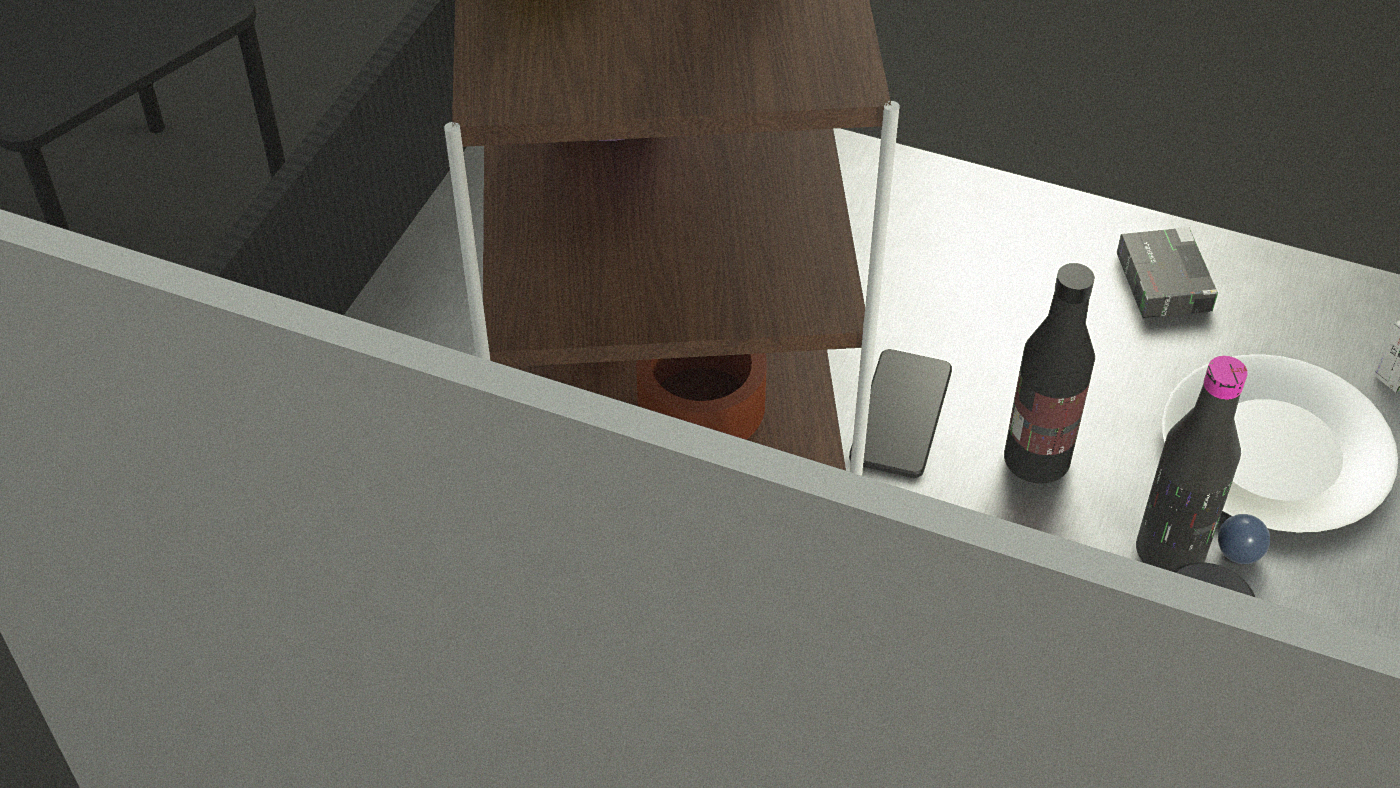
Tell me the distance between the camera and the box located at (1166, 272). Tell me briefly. About 178 cm from the camera.
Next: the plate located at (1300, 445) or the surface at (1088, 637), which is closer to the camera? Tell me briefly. The closer one is the surface at (1088, 637).
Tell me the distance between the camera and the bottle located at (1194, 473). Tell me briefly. It's roughly 148 cm from the lens.
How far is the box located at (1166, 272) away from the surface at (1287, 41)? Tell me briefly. Looks like 187 cm.
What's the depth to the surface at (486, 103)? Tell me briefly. Close to 108 cm.
